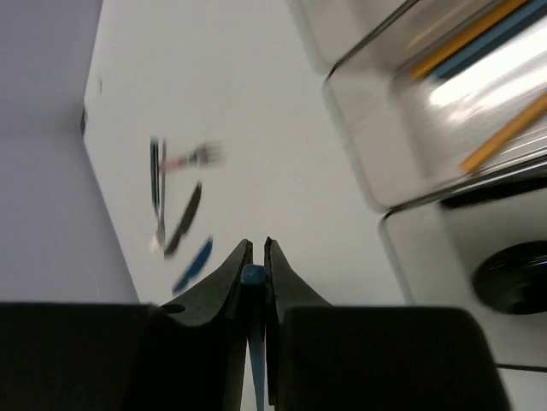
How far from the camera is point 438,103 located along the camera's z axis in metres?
0.194

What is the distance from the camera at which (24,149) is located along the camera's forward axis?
2.677 ft

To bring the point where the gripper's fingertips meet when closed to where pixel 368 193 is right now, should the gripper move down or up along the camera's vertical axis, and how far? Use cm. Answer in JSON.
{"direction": "up", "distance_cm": 2.9}

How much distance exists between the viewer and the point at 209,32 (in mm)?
346

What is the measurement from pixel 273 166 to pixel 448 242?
0.167m

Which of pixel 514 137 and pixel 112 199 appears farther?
pixel 112 199

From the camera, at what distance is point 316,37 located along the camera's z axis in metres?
0.248

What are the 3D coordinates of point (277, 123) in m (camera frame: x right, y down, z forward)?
(0.003, -0.078, 0.302)

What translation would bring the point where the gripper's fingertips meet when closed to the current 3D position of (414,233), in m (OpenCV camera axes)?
(0.101, -0.001, 0.075)

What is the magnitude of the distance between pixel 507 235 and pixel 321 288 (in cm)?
16.3

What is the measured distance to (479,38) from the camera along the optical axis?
0.550 ft

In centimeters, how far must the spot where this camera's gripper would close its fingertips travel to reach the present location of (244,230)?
23.5

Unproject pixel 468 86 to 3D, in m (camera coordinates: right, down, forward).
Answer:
(0.106, -0.067, 0.180)

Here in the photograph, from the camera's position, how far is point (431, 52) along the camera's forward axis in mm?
188

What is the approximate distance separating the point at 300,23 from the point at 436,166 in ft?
0.495

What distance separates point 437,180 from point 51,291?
2.814 feet

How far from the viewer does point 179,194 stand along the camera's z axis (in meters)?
0.492

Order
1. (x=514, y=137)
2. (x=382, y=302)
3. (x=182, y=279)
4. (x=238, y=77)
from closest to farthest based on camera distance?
(x=514, y=137)
(x=382, y=302)
(x=238, y=77)
(x=182, y=279)

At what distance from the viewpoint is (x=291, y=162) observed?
299mm

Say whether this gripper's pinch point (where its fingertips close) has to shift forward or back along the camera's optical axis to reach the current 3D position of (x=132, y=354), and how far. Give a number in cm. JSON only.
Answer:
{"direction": "back", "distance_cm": 11.8}

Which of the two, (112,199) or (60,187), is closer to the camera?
(112,199)

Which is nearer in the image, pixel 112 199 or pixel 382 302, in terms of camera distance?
pixel 382 302

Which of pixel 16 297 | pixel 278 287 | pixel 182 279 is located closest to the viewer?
pixel 278 287

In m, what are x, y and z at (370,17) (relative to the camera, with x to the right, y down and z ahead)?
(0.062, -0.124, 0.213)

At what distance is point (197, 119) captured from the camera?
0.404m

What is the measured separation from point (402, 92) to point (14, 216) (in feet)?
2.913

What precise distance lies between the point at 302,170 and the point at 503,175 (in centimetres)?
15.2
